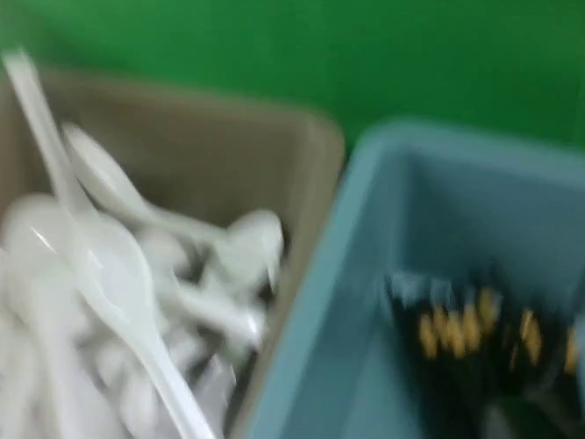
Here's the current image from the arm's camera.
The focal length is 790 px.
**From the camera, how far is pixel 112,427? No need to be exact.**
38 cm

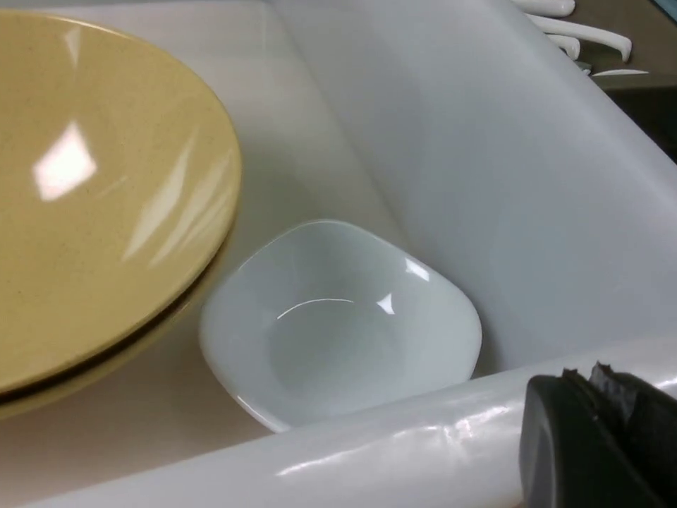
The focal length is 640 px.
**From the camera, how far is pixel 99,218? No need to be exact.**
34 cm

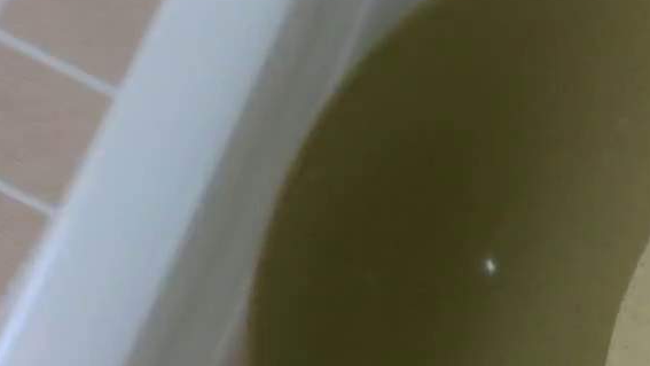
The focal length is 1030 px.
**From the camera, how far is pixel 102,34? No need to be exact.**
33 cm

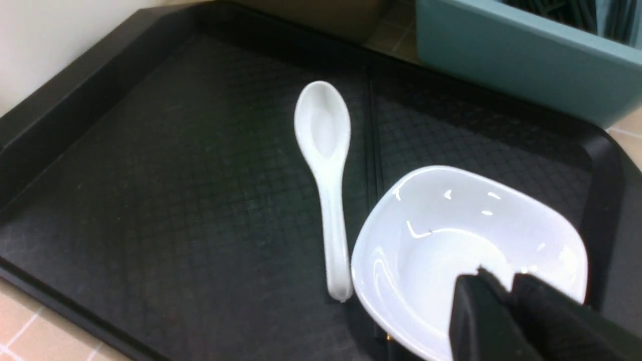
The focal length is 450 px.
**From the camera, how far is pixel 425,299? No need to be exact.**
29 cm

